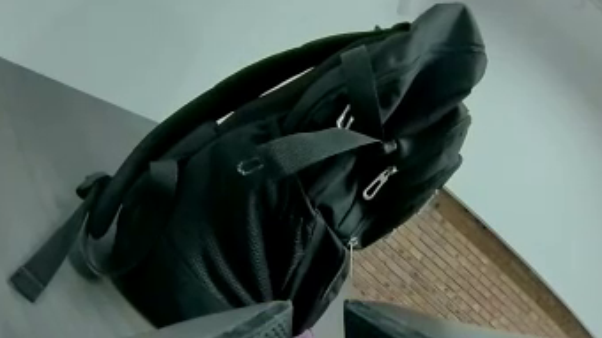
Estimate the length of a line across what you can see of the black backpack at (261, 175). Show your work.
True span ≈ 24.8 cm
Edges: (202, 96), (342, 283)
Span in pixels = √((342 − 202)² + (283 − 96)²) = 234 px
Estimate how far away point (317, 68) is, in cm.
26.6
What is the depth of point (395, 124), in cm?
28.0
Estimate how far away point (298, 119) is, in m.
0.233
